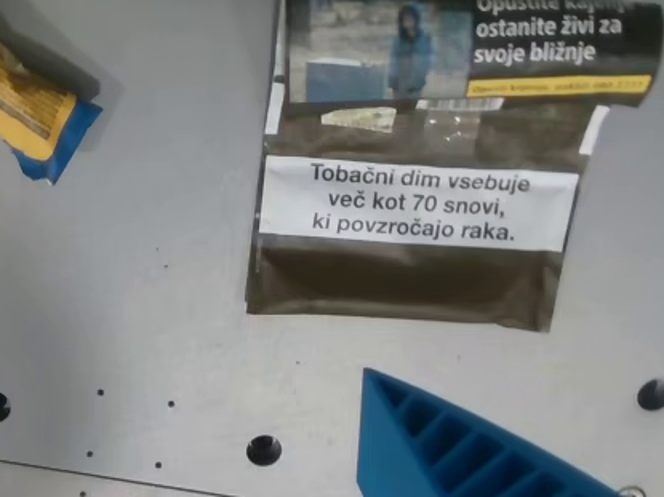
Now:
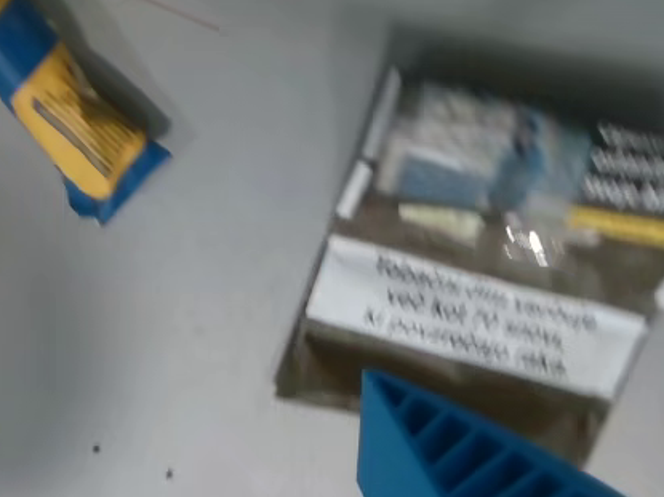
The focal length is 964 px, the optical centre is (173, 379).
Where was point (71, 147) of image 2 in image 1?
[10, 119]
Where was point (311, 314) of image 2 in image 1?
[264, 230]
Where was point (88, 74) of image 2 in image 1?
[16, 53]
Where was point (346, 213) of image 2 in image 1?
[272, 131]
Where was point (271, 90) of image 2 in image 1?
[181, 33]
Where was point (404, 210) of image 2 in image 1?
[325, 118]
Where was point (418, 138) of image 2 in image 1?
[315, 46]
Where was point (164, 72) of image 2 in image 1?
[83, 38]
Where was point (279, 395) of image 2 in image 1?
[251, 311]
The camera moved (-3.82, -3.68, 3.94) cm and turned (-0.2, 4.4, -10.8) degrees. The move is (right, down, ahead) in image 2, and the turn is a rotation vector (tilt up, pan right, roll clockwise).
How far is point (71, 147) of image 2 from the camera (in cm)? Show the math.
Match in image 1: (10, 119)
Lens distortion: small
Without the rotation = (10, 119) rotated by (0.2, -4.4, 10.8) degrees = (-14, 78)
Parallax in x = -14 - 71 = -85 px
Pixels from centre = -14 - 173 = -187 px
Depth = (focal length * move right - pixels from centre * move ahead) / parallax = (964 * (-3.82) - (-187) * 3.94) / (-85) = (-3682.48 - (-736.78)) / (-85) = -2945.7 / (-85) = 34.7 cm
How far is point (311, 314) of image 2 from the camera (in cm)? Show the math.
Match in image 1: (264, 230)
Lens distortion: small
Without the rotation = (264, 230) rotated by (0.2, -4.4, 10.8) degrees = (217, 240)
Parallax in x = 217 - 311 = -94 px
Pixels from centre = 217 - 173 = 44 px
Depth = (focal length * move right - pixels from centre * move ahead) / parallax = (964 * (-3.82) - 44 * 3.94) / (-94) = (-3682.48 - 173.36) / (-94) = -3855.84 / (-94) = 41.0 cm
